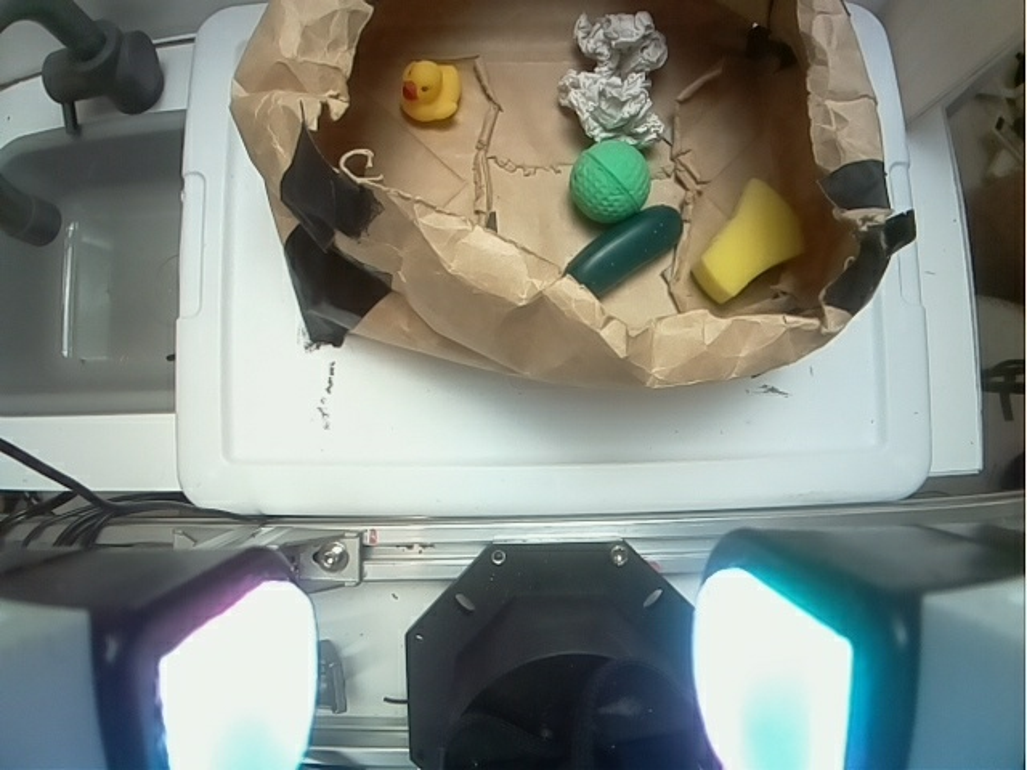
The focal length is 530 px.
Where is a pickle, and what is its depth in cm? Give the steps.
Pixel: (625, 247)
Edge pixels: (611, 227), (639, 270)
Size in pixels = sqrt((639 - 611)^2 + (270 - 227)^2) = 51 px
Real size: about 2.6 cm
Distance from the camera = focal length * real size / size in pixels = 530 * 2.6 / 51 = 27.0 cm
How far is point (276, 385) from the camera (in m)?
0.266
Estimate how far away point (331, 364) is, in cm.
26.6
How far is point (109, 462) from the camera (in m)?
0.275
